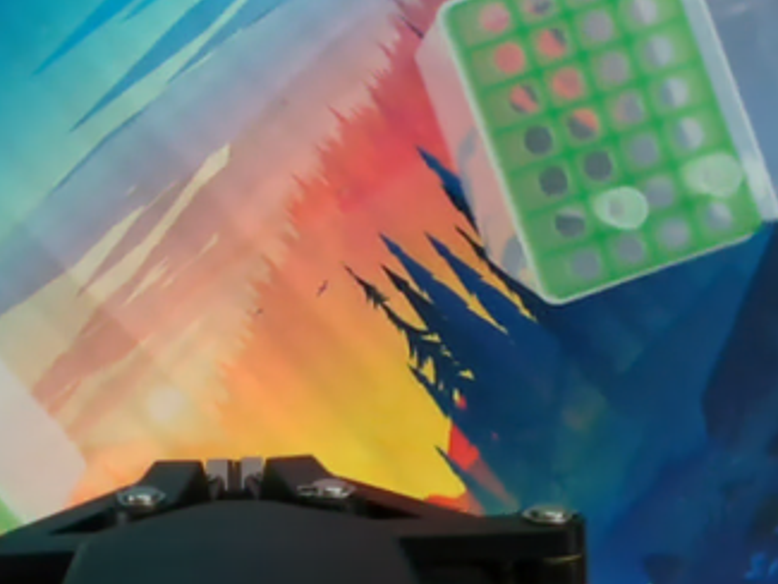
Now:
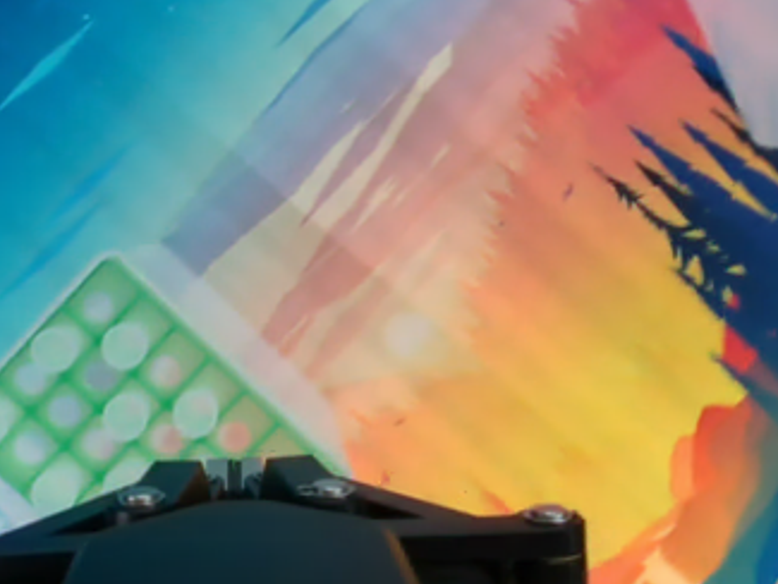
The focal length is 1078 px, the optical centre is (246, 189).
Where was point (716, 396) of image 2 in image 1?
[440, 487]
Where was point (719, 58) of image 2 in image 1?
[463, 181]
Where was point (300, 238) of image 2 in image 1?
[75, 307]
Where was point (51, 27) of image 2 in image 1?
out of view
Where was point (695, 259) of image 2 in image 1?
[429, 361]
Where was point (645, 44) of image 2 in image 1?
[400, 161]
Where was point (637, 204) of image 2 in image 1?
[383, 306]
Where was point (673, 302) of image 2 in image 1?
[407, 398]
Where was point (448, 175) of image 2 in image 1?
[215, 263]
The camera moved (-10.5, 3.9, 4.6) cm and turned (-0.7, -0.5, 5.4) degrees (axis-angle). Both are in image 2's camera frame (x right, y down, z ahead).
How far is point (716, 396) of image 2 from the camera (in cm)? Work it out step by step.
Match in image 1: (440, 487)
Lens distortion: small
Corrected for the turn = (440, 487) rotated by (0.7, 0.5, -5.4) degrees = (476, 453)
Shift in x = 476 - 716 = -240 px
Pixels from centre = 476 - 246 = 230 px
Depth = (focal length * move right - pixels from centre * move ahead) / shift = (1078 * (-10.5) - 230 * 4.6) / (-240) = (-11319 - 1058) / (-240) = -12377 / (-240) = 51.6 cm
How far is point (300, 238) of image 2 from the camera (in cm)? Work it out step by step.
Match in image 1: (75, 307)
Lens distortion: small
Corrected for the turn = (75, 307) rotated by (0.7, 0.5, -5.4) degrees = (96, 309)
Shift in x = 96 - 300 = -204 px
Pixels from centre = 96 - 246 = -150 px
Depth = (focal length * move right - pixels from centre * move ahead) / shift = (1078 * (-10.5) - (-150) * 4.6) / (-204) = (-11319 - (-690)) / (-204) = -10629 / (-204) = 52.1 cm
